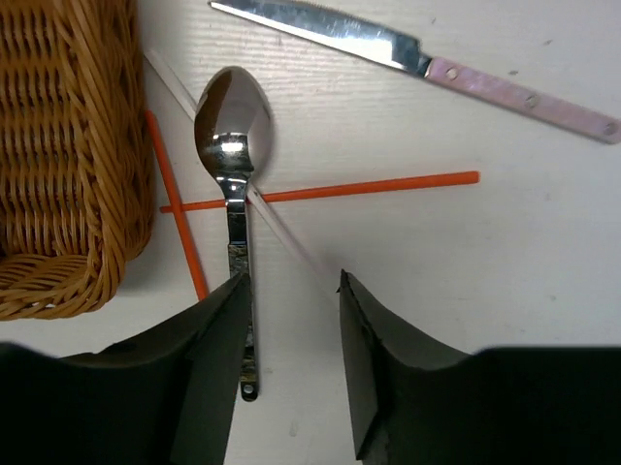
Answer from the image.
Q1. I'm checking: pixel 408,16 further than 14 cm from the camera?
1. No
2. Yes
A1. 2

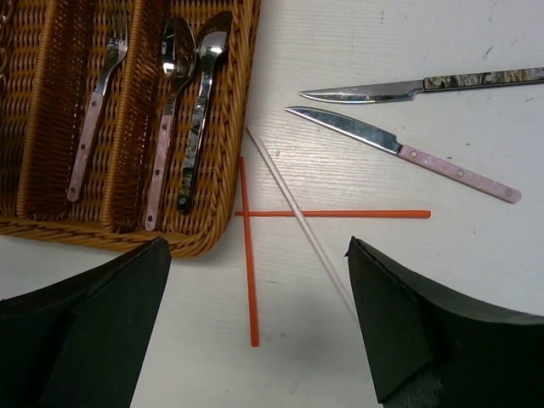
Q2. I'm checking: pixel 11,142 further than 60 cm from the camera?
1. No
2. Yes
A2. 1

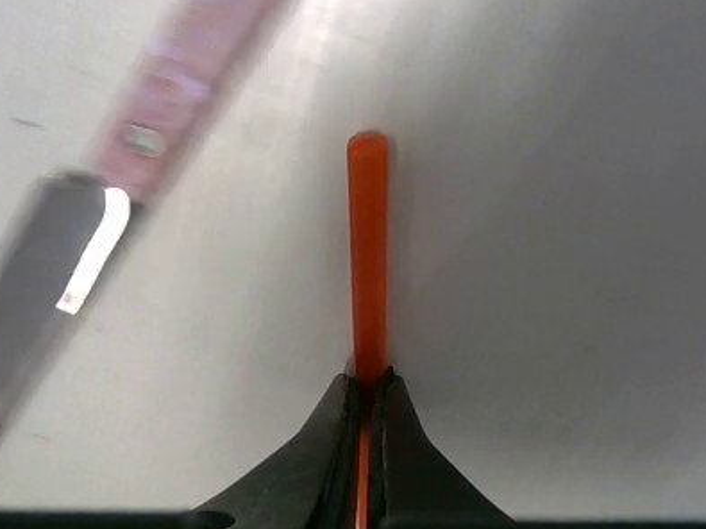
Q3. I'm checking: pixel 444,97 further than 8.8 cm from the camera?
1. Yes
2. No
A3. 1

